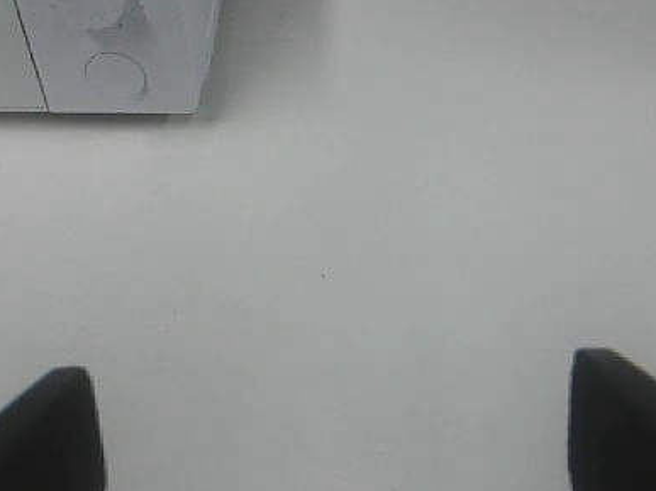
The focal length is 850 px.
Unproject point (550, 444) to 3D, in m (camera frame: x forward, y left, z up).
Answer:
(0.394, -0.101, -0.090)

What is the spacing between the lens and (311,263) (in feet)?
1.518

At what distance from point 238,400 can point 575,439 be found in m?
0.304

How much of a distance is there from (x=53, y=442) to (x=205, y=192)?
402 millimetres

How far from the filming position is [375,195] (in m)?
0.496

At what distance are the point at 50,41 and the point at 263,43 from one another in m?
0.164

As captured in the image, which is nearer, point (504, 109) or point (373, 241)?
point (373, 241)

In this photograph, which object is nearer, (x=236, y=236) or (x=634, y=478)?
(x=634, y=478)

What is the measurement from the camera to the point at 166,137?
0.528 meters

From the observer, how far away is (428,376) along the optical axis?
41.6 cm

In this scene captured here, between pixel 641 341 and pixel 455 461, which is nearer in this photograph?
pixel 455 461

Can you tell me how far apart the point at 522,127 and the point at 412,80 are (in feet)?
0.267

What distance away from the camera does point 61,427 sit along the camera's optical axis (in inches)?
4.11

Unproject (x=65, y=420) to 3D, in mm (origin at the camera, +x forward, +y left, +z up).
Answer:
(105, 32, -21)

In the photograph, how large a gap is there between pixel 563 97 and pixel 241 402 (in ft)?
0.983

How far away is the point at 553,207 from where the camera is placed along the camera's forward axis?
0.491m

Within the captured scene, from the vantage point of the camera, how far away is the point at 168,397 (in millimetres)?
409

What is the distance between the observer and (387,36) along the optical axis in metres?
0.598

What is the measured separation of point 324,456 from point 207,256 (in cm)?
13.3

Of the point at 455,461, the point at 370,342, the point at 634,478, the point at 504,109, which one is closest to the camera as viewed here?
the point at 634,478

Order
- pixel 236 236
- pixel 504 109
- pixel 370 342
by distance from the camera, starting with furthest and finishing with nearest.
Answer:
1. pixel 504 109
2. pixel 236 236
3. pixel 370 342

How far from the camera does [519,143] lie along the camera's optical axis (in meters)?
0.527

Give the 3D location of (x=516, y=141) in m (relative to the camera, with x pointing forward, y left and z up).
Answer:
(0.527, -0.117, 0.065)
